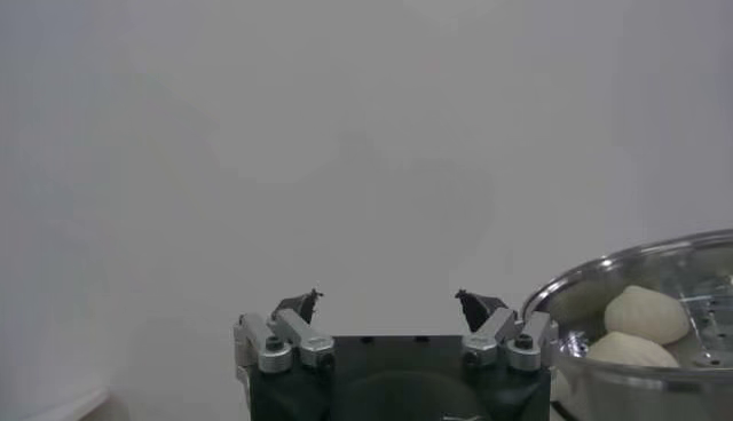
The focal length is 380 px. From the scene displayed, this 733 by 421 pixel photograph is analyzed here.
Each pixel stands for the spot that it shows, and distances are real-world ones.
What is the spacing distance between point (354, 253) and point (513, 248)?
0.907ft

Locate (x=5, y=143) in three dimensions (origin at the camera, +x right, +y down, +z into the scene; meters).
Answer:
(-0.608, -0.115, 0.626)

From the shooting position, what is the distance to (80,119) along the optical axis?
62.7cm

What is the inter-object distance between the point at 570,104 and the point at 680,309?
14.66 inches

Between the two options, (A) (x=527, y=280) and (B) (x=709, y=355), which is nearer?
(B) (x=709, y=355)

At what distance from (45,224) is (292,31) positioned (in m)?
0.533

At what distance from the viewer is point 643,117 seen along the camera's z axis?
639 millimetres

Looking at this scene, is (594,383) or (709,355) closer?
(594,383)

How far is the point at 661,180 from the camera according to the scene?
0.646 metres

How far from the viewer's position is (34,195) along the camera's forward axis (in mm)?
631

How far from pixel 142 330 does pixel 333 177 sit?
0.423 m

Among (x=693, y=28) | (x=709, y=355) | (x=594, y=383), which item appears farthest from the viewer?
(x=693, y=28)

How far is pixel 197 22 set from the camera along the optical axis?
2.049 feet

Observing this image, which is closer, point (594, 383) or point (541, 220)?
point (594, 383)

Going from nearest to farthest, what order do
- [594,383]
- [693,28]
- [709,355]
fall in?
[594,383] < [709,355] < [693,28]

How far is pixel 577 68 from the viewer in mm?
635

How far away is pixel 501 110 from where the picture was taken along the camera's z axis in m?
0.640

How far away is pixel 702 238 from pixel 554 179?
9.69 inches

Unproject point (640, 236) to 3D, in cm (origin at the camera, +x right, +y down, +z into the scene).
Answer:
(47.7, 4.2, 65.3)

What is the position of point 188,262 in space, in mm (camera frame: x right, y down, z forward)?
(-308, 86, 643)

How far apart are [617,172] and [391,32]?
45.7cm

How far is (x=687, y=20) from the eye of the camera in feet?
2.040

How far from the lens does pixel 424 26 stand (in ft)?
2.073
